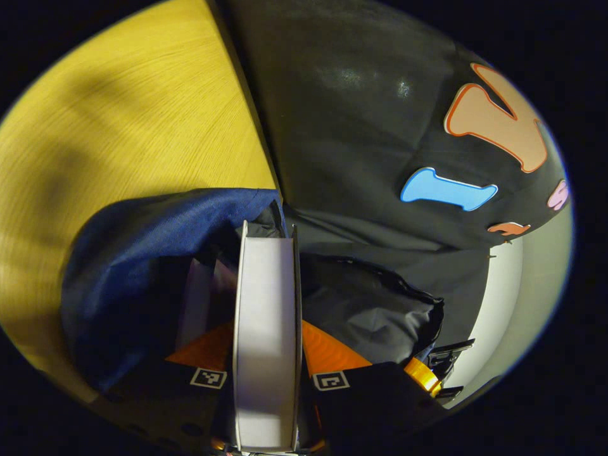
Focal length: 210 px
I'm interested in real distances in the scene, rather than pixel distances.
How much distance lies between the point at (361, 299) and the point at (394, 182), point to point? Round it. Answer in a sentence.
The straight-line distance between the point at (361, 299) and the point at (394, 182) is 31 cm.
If you measured from the camera, would the point at (332, 349) or the point at (394, 182) be closer? Answer in a sentence.
Looking at the point at (332, 349) and the point at (394, 182), the camera sits closer to the point at (332, 349).
Give me the depth of the point at (310, 166). Round it. Answer in a sentence.
Looking through the camera, the point at (310, 166) is about 39 cm away.
How much distance separates the camera from the point at (202, 341)? Round it. Answer in a sentence.
The camera sees the point at (202, 341) at a depth of 9 cm.
Estimate the distance between the camera and the point at (361, 299). Round it. Answer in a sentence.
Relative to the camera, the point at (361, 299) sits at a depth of 21 cm.
Compare the depth of the point at (320, 280) and the point at (270, 289); which is closer to the camera? Answer in a sentence.
In this photo, of the point at (320, 280) and the point at (270, 289), the one closer to the camera is the point at (270, 289).
